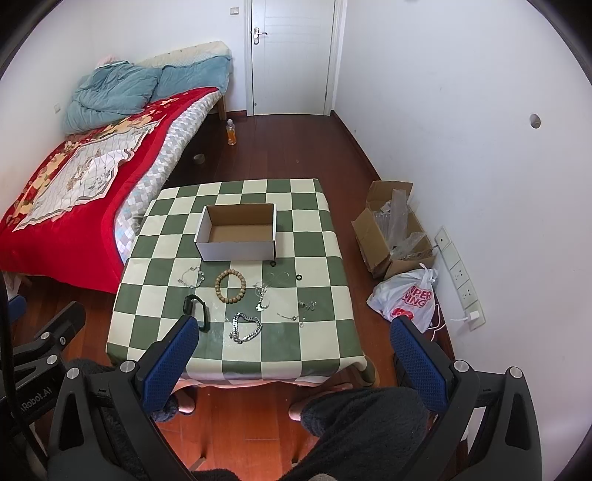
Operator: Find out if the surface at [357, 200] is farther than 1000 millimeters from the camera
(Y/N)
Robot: Y
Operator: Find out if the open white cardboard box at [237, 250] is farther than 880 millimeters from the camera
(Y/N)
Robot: N
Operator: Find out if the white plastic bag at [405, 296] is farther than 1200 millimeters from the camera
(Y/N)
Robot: N
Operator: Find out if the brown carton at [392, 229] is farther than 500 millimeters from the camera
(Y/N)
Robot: Y
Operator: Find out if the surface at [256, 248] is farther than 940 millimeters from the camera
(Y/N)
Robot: N
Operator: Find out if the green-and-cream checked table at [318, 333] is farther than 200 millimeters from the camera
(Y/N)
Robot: Y
